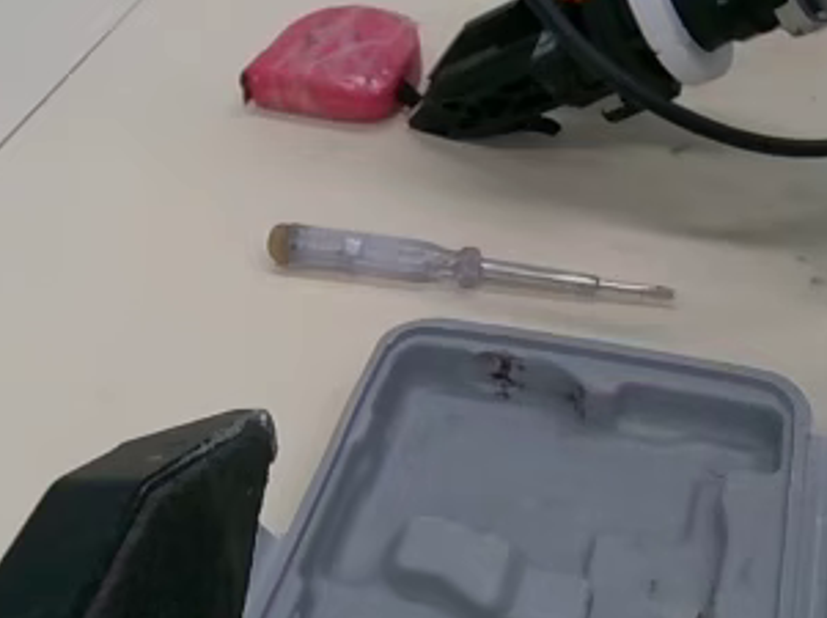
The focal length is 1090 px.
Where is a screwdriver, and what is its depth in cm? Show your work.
Location: (298, 248)
Opposite edges: (267, 243), (666, 286)
Span in pixels = sqrt((666 - 267)^2 + (286 - 243)^2) = 401 px
Actual span: about 12.8 cm
Distance = focal length * actual span / span in pixels = 1090 * 12.8 / 401 = 34.8 cm
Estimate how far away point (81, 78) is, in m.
0.431
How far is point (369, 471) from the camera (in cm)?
28.4
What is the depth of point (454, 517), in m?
0.275
